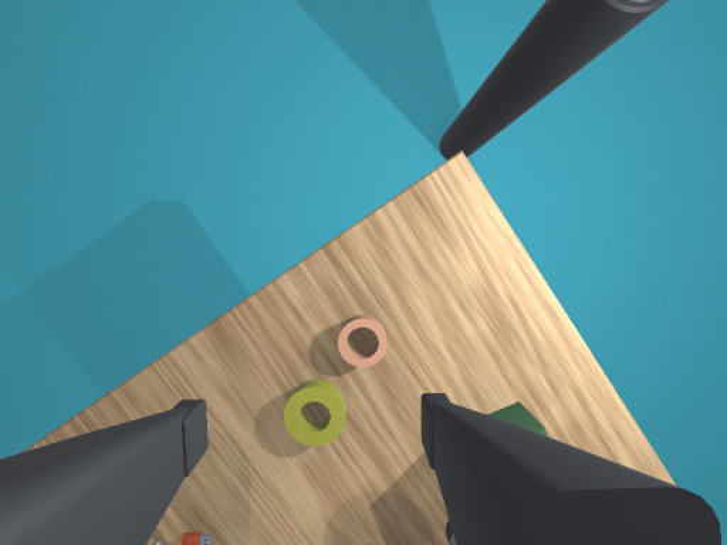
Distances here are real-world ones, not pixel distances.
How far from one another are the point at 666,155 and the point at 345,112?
881 millimetres

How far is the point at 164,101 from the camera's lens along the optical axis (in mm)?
1014

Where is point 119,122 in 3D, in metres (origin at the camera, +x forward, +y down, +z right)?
(1.019, -0.406, -0.660)

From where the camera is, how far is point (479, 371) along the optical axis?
393mm

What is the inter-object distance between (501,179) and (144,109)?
3.248 feet

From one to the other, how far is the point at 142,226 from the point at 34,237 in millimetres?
305

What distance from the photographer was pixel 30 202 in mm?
1039

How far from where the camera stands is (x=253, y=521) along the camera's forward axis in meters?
0.41

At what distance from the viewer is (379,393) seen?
0.40 m

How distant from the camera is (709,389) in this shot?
108.4cm

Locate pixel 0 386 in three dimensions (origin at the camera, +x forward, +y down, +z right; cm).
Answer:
(108.8, 33.1, -105.0)

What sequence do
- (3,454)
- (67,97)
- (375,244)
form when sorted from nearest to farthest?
1. (375,244)
2. (67,97)
3. (3,454)

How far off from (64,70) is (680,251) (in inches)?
69.05

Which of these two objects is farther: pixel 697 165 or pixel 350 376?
pixel 697 165

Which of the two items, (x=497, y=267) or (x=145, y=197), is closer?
(x=497, y=267)

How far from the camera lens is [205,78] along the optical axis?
39.70 inches

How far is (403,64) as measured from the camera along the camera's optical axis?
1004 mm
